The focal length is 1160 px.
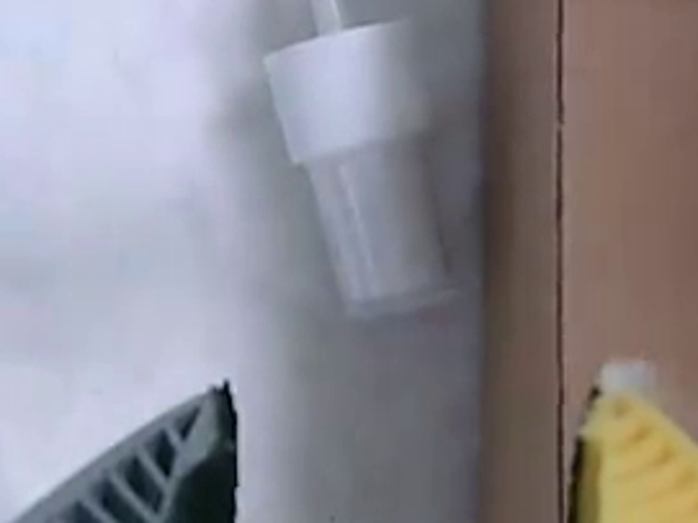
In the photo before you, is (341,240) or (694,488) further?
(341,240)

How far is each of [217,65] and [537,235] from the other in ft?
0.209

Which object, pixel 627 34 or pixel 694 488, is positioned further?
pixel 627 34

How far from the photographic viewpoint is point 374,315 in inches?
7.27

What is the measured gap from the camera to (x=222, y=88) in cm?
18.4

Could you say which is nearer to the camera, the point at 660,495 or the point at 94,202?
the point at 660,495

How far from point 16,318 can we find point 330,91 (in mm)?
60

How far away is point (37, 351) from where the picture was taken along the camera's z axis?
7.10 inches

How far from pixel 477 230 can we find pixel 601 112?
0.028m

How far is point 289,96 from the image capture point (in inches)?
6.82

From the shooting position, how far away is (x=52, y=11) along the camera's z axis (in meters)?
0.182

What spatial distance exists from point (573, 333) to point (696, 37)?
0.053 m

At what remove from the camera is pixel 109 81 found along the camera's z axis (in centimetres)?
18.3

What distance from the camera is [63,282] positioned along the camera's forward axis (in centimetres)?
18.1

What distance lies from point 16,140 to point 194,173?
28mm

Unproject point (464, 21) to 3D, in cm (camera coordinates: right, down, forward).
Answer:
(1.9, -3.9, 18.8)

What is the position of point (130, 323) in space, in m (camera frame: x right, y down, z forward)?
(-0.034, 0.010, 0.182)

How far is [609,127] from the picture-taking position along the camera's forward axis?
0.190 m

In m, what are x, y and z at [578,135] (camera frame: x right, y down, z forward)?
(0.037, -0.021, 0.189)

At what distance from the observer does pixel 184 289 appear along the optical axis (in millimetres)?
183
